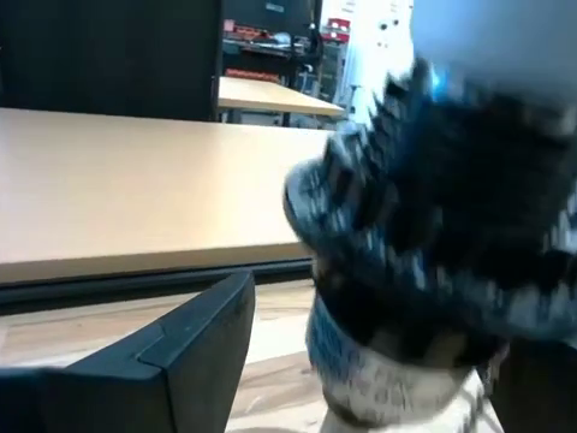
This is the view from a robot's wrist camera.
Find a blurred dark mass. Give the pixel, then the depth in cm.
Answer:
[450, 229], 6.1 centimetres
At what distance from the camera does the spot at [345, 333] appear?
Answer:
7.4 centimetres
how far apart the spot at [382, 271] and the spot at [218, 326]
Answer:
3.6 centimetres
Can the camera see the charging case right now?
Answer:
no
